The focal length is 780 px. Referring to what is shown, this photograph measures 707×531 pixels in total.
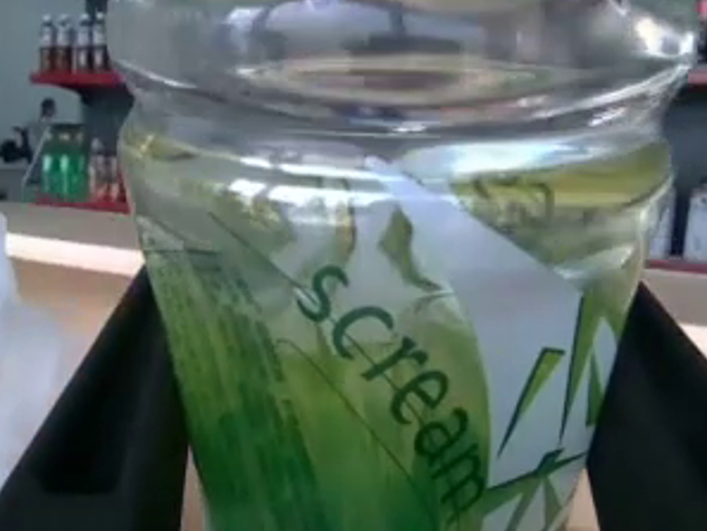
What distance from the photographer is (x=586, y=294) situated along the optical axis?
0.08 metres

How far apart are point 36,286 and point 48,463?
0.64 metres

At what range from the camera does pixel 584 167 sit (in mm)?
78

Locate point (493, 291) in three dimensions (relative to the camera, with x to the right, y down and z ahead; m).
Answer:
(0.014, 0.003, 0.077)

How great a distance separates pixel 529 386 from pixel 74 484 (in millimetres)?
49

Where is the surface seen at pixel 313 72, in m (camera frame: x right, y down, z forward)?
(-0.004, -0.019, 0.077)

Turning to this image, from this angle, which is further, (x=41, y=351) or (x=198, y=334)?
(x=41, y=351)

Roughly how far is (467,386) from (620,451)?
27 millimetres

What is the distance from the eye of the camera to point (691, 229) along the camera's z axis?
6.173 ft

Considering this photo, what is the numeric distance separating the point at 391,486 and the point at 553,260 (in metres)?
0.03

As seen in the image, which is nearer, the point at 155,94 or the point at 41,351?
the point at 155,94

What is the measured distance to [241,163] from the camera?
7.8cm

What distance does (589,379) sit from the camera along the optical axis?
8.9cm

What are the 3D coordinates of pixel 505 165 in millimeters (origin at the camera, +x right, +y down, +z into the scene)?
(15, -10, 75)

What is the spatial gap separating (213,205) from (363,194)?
0.051ft

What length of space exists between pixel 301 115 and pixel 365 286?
0.02 m

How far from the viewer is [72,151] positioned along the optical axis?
8.136ft

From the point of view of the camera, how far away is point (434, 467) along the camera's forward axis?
83 mm

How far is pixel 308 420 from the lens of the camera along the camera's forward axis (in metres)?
0.08

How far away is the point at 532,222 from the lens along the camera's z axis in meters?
0.08
